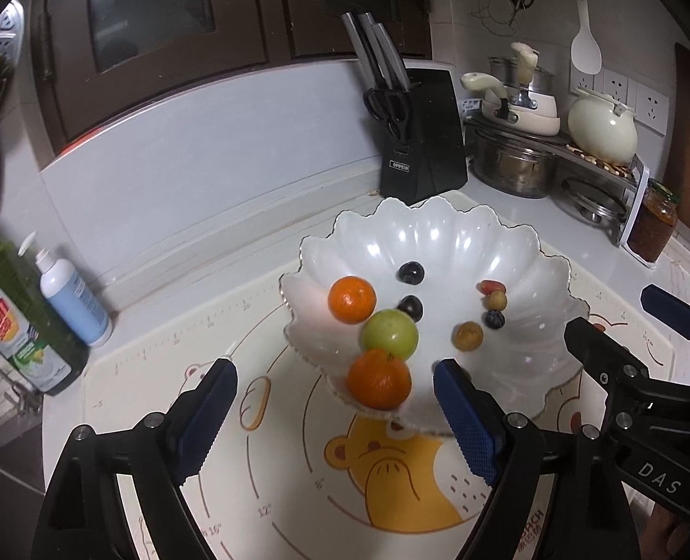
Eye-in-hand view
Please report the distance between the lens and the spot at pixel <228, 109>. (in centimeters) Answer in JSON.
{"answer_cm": 31.9}
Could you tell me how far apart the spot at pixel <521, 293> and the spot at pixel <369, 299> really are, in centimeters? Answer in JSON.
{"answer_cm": 17.5}
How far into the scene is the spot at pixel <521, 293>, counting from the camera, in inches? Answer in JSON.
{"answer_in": 11.0}
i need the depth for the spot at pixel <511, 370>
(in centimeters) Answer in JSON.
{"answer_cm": 22.2}
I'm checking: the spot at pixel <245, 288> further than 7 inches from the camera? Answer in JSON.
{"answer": true}
